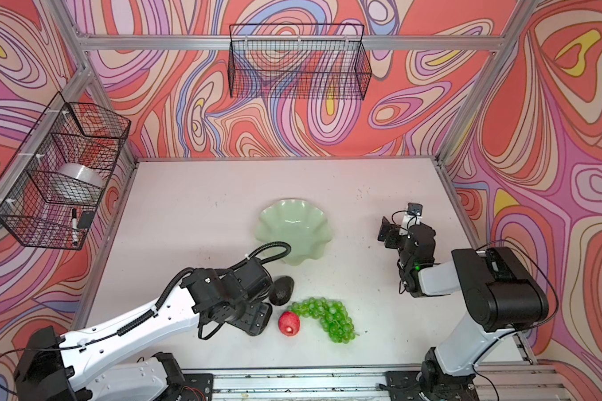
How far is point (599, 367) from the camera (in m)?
0.674
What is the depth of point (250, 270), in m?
0.592
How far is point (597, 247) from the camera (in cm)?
66.9
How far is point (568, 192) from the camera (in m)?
0.732
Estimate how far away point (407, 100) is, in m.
1.102
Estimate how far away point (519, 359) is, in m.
0.809
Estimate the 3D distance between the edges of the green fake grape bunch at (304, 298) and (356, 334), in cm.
15.3
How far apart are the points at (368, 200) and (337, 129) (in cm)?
28.5
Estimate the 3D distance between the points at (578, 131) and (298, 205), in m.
0.696
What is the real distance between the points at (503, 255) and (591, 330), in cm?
37.4
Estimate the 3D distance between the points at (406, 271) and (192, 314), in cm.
52.4
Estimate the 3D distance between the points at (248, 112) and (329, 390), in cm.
85.0
